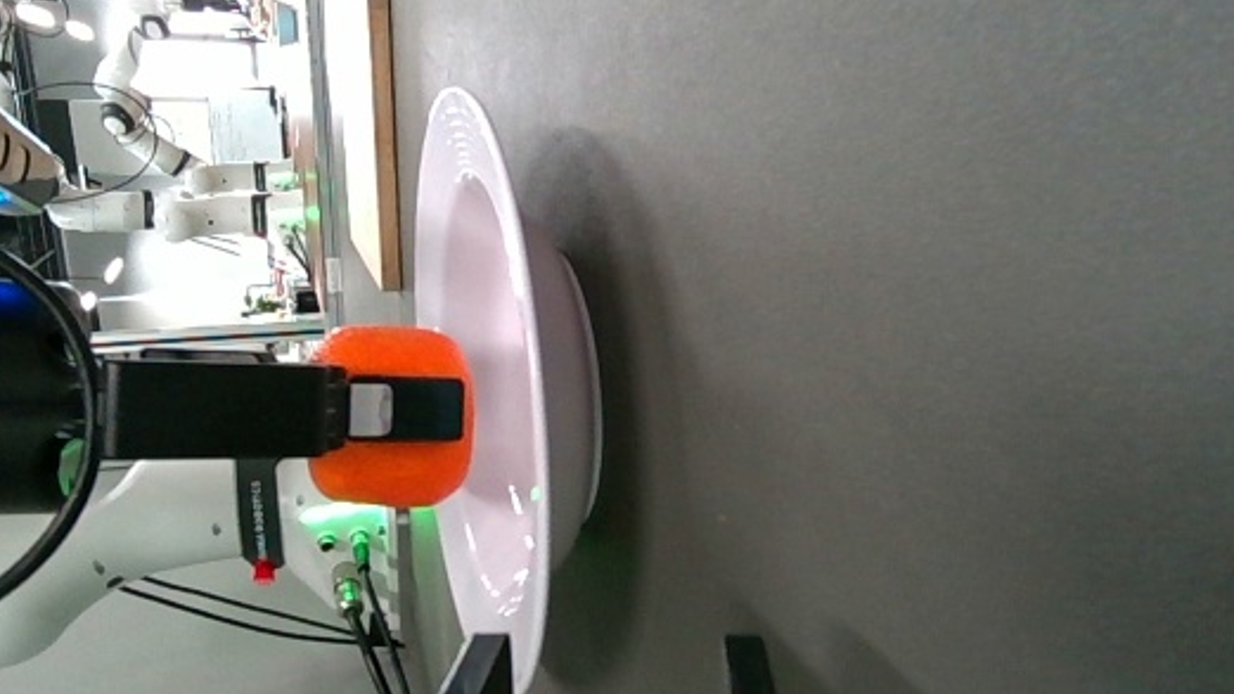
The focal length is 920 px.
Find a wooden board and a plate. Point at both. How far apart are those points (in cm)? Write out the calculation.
Wooden board: pixel (375, 204), depth ≈ 75.9 cm
Plate: pixel (538, 373), depth ≈ 23.0 cm
Gap across the image ≈ 24.6 cm
Depth gap = 75.9 - 23.0 = 52.9 cm
Straight-line distance = √(gap across the image² + depth gap²) = √(24.6² + 52.9²) = 58.3 cm
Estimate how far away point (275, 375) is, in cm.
30.1
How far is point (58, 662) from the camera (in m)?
0.91
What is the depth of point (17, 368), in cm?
30.4
